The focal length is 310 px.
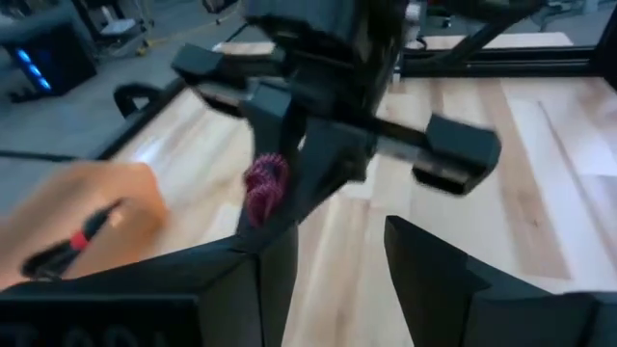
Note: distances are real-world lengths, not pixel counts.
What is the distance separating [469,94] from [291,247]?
1.623ft

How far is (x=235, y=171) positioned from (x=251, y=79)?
0.249 m

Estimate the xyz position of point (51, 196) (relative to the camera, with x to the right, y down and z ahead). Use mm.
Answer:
(-300, 22, 357)

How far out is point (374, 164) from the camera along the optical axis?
0.400 meters

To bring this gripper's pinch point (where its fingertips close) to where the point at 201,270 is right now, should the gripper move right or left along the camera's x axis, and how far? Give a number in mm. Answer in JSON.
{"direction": "left", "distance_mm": 30}

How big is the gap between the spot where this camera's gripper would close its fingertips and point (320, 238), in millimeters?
222

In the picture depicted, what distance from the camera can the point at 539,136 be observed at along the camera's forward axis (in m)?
0.399

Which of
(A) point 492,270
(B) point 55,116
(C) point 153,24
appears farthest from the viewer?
(C) point 153,24

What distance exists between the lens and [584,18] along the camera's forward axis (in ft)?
5.304

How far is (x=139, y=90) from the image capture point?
0.582 meters

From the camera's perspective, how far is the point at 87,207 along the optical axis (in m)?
0.382

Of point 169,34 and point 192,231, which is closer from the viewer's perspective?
point 192,231

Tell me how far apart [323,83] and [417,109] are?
0.352 m

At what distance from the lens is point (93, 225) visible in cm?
33.8

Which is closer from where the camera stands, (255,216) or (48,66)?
(255,216)

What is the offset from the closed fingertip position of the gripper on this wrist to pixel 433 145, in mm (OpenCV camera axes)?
(47, -34, 36)

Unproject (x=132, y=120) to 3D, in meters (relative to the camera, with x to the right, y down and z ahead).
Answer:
(-0.311, -0.097, 0.539)

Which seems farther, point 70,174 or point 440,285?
point 70,174

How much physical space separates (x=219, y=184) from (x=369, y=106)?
28.7 centimetres

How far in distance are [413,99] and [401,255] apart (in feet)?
1.497

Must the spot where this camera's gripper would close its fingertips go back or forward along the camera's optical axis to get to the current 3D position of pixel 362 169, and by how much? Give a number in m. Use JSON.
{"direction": "forward", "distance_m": 0.069}

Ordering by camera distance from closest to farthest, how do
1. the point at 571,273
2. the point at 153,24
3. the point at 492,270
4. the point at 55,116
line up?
the point at 492,270
the point at 571,273
the point at 55,116
the point at 153,24

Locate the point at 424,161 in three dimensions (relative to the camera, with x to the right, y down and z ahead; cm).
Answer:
(6.0, -0.8, 16.7)

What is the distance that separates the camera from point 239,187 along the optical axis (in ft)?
1.312

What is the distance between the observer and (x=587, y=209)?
12.27 inches

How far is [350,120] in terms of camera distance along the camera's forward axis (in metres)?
0.170

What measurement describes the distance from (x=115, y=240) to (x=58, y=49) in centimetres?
358.5
